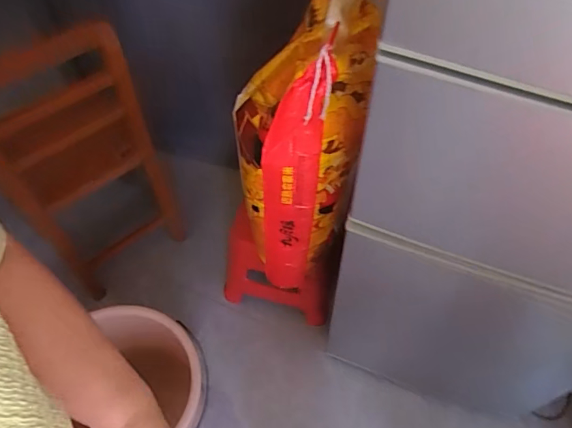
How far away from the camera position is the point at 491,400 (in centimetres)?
108.5

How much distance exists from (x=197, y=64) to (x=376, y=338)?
0.97 metres

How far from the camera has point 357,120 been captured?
704 mm

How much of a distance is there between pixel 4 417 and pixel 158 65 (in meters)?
1.33

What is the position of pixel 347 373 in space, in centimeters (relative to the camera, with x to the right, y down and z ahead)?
(16.8, 43.4, 121.5)

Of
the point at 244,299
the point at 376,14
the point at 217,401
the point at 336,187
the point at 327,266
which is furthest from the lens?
the point at 244,299

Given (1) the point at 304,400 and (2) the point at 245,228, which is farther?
(1) the point at 304,400

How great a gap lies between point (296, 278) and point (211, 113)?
69.9 centimetres

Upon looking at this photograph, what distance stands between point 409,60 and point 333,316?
819mm

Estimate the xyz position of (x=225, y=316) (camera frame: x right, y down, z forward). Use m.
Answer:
(-0.176, 0.309, 1.377)

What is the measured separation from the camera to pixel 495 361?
1048 millimetres

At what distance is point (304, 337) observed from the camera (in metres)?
1.28

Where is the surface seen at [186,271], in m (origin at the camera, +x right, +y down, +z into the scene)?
(-0.302, 0.183, 1.452)

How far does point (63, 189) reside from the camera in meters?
1.12

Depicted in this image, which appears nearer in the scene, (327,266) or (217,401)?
(327,266)

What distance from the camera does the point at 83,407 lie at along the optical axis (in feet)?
1.22

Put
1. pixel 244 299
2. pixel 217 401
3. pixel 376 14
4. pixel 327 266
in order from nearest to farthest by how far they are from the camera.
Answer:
pixel 376 14 < pixel 327 266 < pixel 217 401 < pixel 244 299

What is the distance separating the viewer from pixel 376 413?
1149 millimetres

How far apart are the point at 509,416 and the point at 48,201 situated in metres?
1.23

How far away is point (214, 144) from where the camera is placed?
59.79 inches

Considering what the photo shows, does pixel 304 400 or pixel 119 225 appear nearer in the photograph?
pixel 304 400

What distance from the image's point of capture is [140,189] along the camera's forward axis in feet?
5.09

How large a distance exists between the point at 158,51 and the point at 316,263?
0.86 m
